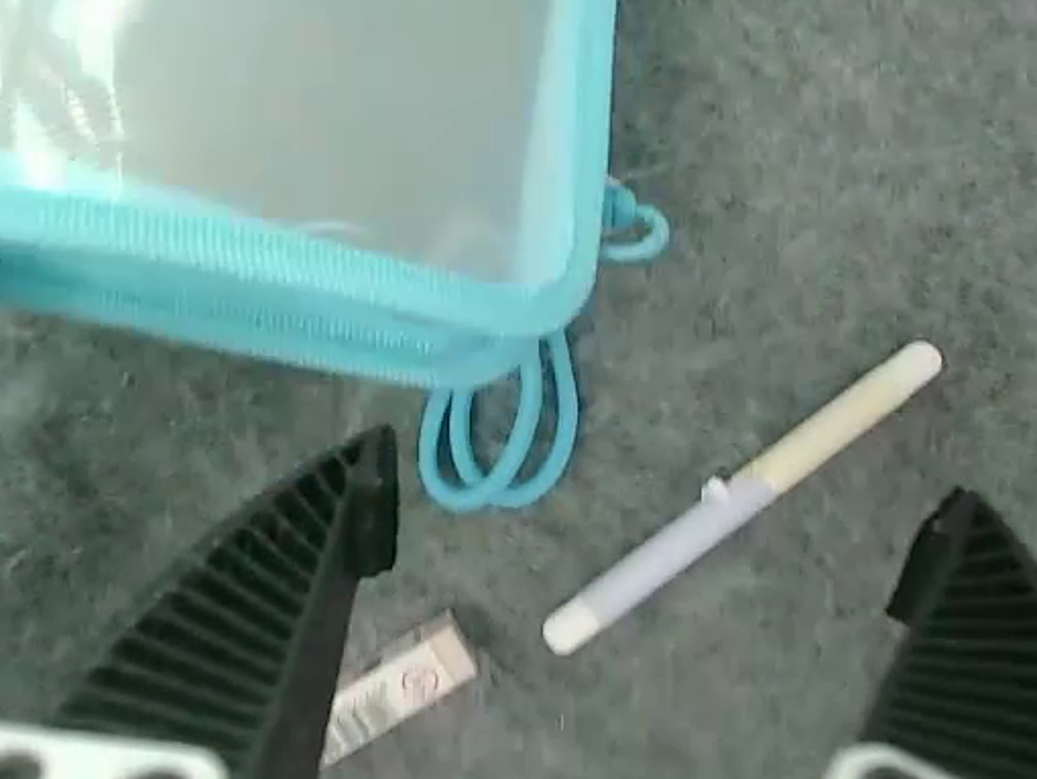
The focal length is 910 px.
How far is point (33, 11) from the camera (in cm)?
19.3
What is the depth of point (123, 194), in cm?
17.0
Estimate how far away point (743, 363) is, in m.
0.27
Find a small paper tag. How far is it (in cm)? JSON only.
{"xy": [399, 692], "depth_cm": 25.1}
